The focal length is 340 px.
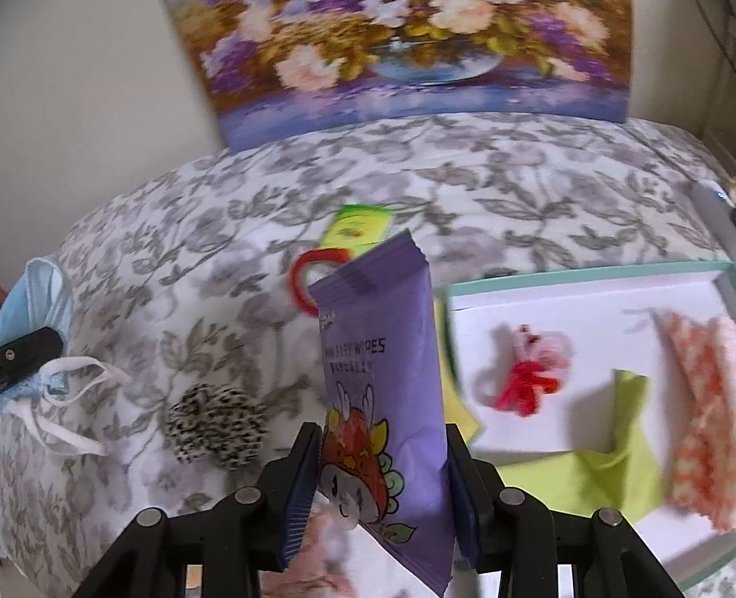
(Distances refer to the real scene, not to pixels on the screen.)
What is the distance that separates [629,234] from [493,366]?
0.201 meters

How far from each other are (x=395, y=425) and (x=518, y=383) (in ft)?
0.447

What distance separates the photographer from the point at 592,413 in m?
0.179

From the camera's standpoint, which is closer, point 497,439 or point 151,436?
point 497,439

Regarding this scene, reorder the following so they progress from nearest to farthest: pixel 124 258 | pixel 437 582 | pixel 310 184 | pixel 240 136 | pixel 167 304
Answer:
pixel 437 582 → pixel 167 304 → pixel 310 184 → pixel 124 258 → pixel 240 136

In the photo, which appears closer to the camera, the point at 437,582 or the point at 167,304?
the point at 437,582

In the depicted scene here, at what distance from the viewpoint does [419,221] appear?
11.76 inches

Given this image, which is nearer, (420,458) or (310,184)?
(420,458)

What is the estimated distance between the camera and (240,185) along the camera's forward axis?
406 millimetres

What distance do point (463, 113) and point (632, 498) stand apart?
1.490ft

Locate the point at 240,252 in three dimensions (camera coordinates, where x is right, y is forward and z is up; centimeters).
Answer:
(-12.5, 31.7, 4.8)

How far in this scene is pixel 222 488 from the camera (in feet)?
0.670

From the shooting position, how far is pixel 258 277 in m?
0.306

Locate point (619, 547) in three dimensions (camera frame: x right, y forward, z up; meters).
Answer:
(0.056, 0.044, -0.052)

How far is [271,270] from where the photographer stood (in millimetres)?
305

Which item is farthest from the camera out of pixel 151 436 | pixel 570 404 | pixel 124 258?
pixel 124 258

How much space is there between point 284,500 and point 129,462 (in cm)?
27.1

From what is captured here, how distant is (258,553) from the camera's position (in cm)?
5.7

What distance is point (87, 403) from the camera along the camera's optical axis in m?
0.275

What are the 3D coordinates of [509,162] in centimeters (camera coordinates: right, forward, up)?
(14.9, 32.2, 15.0)

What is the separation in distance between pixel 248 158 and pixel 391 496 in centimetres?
47.9

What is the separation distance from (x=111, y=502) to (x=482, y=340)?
1.172ft

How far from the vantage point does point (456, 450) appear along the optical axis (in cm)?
8.9
